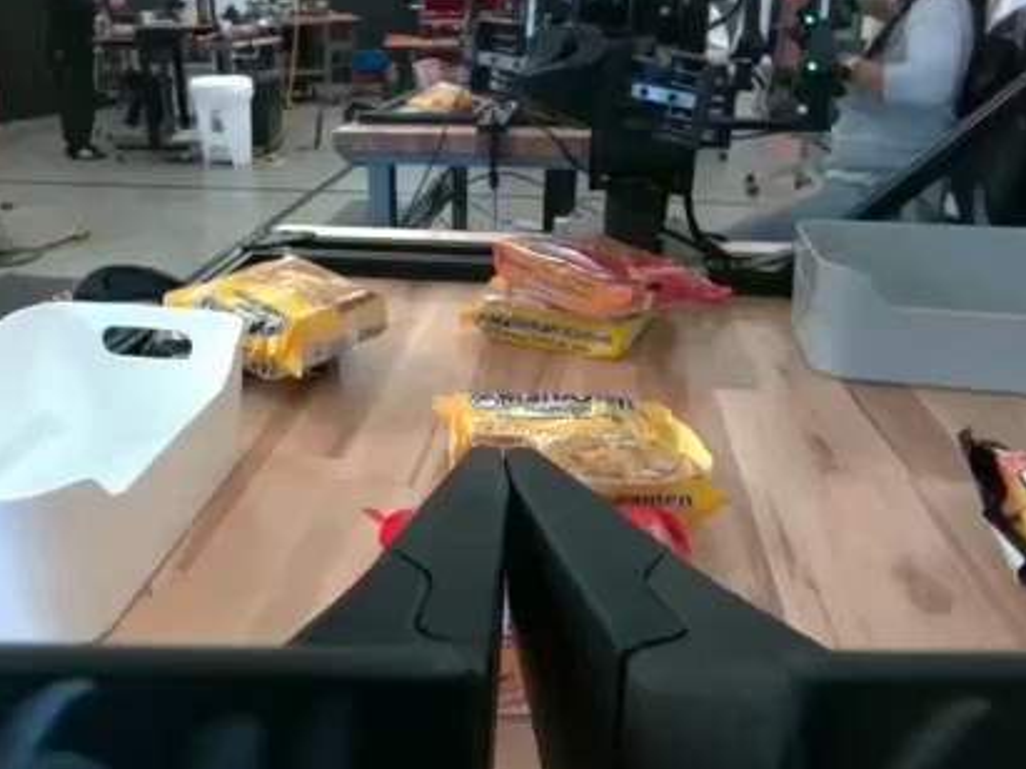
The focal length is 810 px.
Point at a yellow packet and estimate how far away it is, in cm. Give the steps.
Pixel: (517, 318)
Edges: (480, 304), (633, 342)
Apparent size = sqrt((633 - 480)**2 + (342 - 304)**2) = 158 px
True size ~ 11.7 cm
Distance from the camera = focal length * true size / apparent size = 810 * 11.7 / 158 = 60.0 cm
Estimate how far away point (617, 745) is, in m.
0.062
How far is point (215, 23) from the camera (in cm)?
545.8
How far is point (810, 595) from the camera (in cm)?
35.6
